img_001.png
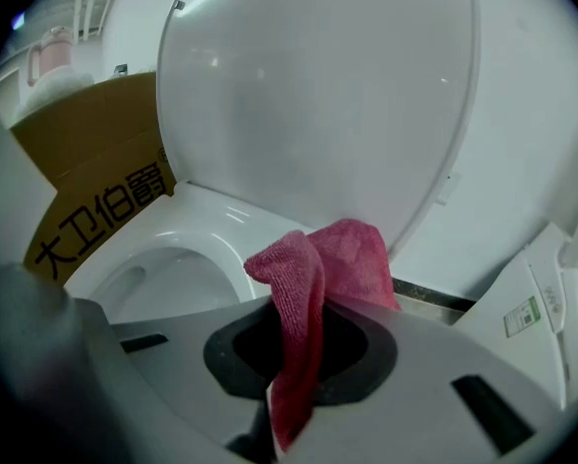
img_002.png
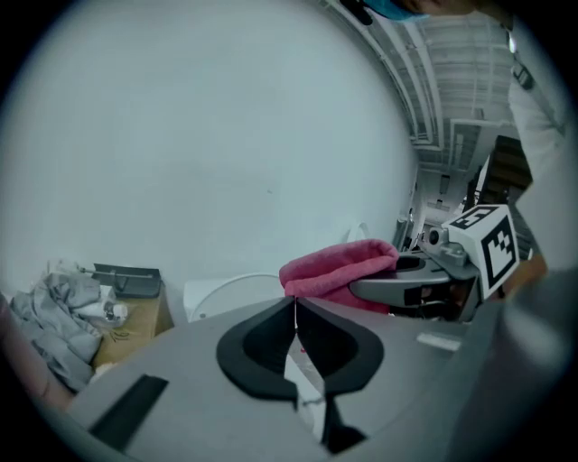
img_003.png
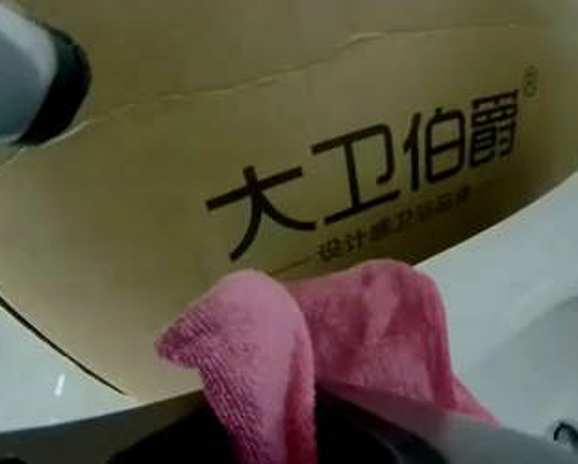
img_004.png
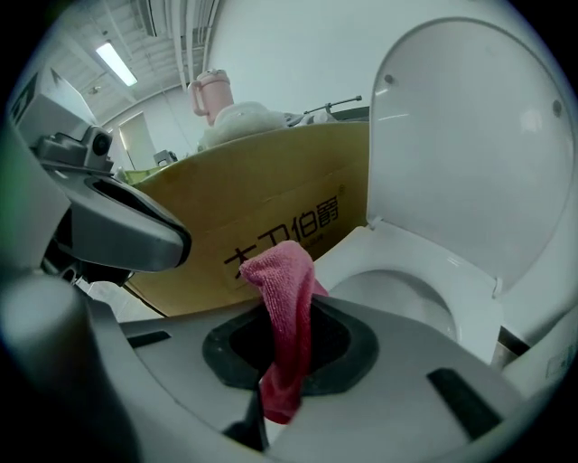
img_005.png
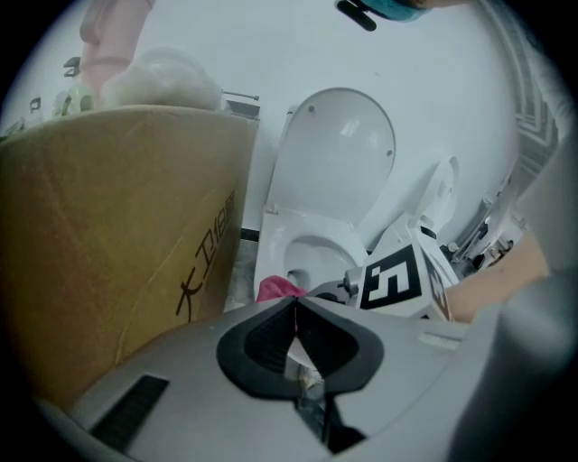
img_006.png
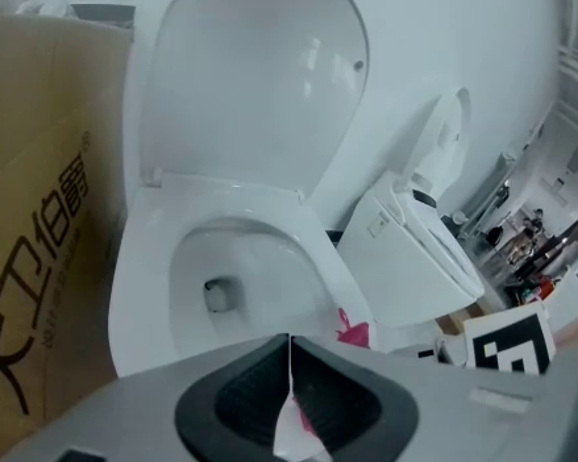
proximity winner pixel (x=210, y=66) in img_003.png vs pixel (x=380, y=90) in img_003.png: pixel (x=210, y=66) in img_003.png
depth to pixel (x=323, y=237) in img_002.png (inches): 32.6
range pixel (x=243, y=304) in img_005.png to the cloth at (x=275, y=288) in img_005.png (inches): 19.8
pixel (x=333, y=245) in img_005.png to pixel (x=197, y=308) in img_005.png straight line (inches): 16.6
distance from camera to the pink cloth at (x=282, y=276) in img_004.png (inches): 3.1
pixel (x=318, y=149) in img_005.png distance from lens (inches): 13.3
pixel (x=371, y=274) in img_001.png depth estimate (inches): 3.9
